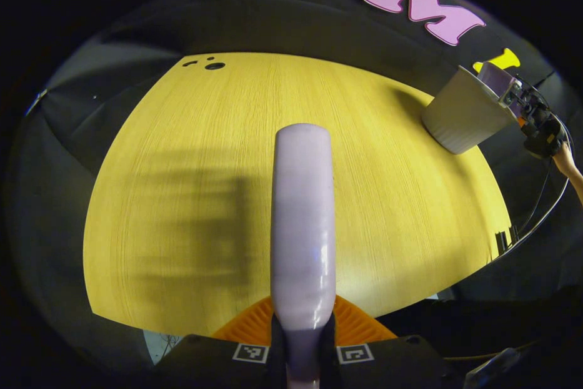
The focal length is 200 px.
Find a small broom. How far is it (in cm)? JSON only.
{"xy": [302, 220], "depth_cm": 11.2}
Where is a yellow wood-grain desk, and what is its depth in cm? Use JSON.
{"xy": [195, 164], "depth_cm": 25.7}
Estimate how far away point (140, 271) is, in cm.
18.6
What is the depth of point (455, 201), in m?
0.367
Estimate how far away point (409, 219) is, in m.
0.309
